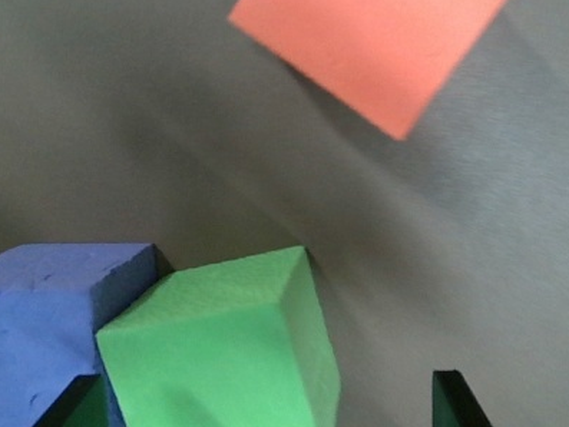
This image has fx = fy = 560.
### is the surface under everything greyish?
yes, it's grey

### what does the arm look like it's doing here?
It seems to be lining up to pick up the green block.

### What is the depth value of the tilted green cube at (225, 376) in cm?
Approx. 16.9 cm.

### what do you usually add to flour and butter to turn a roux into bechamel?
milk

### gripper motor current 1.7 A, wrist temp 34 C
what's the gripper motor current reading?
The gripper motor current is 1.7 A.

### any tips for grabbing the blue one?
Watch the neighbour pressed up against its right side, and shift that first if the jaws won't fit between them.

